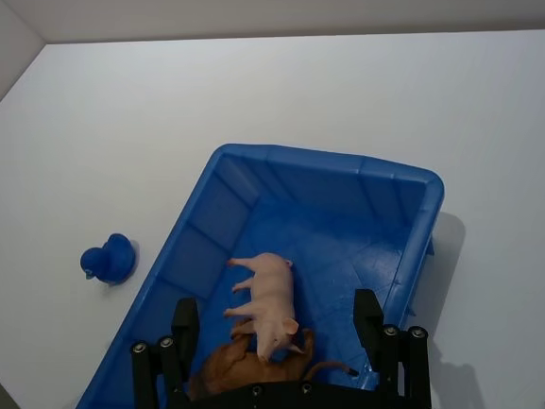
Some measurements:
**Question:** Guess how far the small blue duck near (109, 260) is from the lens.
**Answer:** About 36.5cm from the camera.

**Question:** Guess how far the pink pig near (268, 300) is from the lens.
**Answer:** About 25.1cm from the camera.

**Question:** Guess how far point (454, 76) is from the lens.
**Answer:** About 33.4cm from the camera.

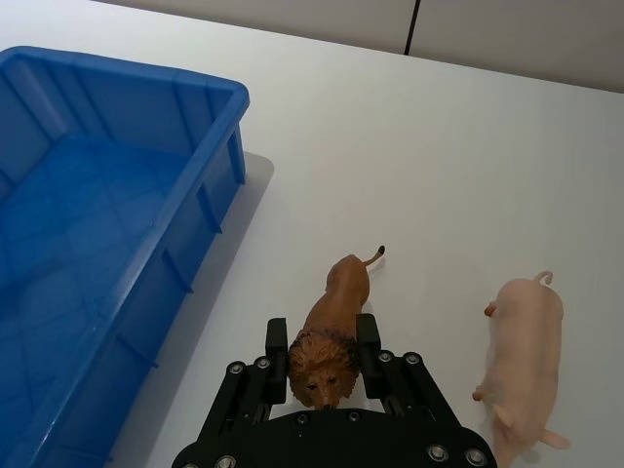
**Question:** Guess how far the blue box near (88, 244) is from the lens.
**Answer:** About 25.6cm from the camera.

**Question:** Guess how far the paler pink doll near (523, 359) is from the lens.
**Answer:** About 17.3cm from the camera.

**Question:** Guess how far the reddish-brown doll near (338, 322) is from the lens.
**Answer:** About 16.8cm from the camera.

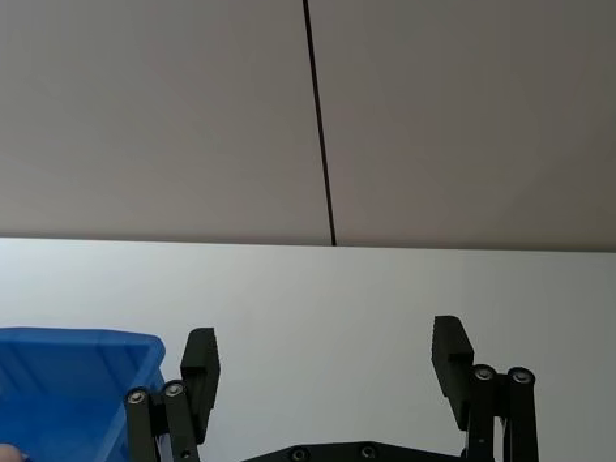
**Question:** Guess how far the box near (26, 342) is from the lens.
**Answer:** About 39.2cm from the camera.

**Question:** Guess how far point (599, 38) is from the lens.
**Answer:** About 38.2cm from the camera.

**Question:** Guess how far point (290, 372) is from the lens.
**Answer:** About 42.7cm from the camera.

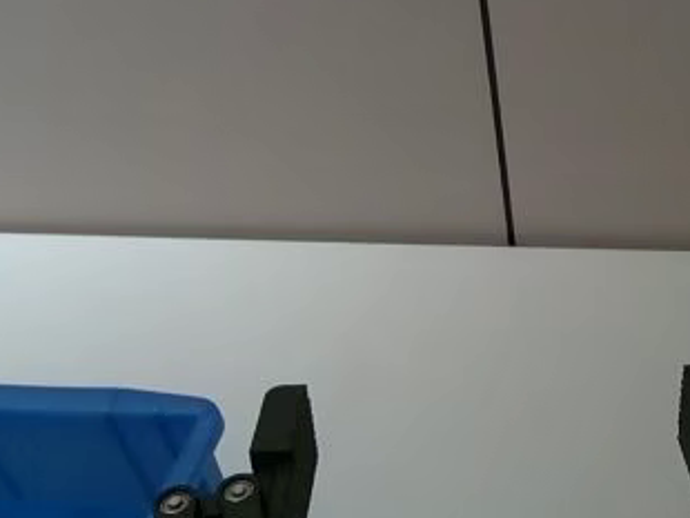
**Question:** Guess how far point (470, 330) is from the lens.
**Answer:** About 49.3cm from the camera.

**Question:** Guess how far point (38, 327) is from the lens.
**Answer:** About 58.0cm from the camera.

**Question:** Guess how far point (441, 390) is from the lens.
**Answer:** About 46.5cm from the camera.

